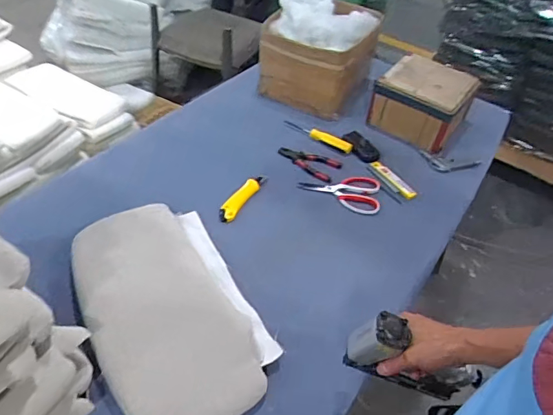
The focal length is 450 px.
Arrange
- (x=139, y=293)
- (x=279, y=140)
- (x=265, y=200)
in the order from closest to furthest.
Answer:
(x=139, y=293) < (x=265, y=200) < (x=279, y=140)

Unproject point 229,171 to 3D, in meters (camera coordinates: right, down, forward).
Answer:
(-0.122, -0.093, 1.169)

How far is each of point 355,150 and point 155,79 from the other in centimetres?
171.6

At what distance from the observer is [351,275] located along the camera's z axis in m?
0.87

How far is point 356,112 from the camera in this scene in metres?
1.17

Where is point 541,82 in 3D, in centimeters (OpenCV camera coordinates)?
(117.1, -55.2, 198.2)

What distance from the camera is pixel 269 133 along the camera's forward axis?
3.793ft

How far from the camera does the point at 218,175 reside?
1.18 m

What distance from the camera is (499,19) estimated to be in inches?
75.80

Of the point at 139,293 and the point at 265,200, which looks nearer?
the point at 139,293

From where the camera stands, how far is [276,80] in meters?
1.20

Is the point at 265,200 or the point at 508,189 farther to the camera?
the point at 508,189

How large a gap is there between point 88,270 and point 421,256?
64.9 centimetres

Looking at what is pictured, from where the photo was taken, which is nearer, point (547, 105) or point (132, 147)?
point (132, 147)

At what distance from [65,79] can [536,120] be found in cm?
202.7

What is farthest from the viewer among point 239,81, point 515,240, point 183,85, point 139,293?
point 183,85

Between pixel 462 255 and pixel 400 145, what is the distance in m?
0.91

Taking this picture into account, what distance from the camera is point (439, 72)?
117.8 cm

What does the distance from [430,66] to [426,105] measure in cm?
13.1

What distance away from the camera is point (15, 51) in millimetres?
1850

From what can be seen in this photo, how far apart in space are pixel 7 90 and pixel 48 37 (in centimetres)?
103.2

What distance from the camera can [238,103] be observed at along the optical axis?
125.1 centimetres

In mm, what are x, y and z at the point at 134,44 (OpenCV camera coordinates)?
(-742, -851, 2350)
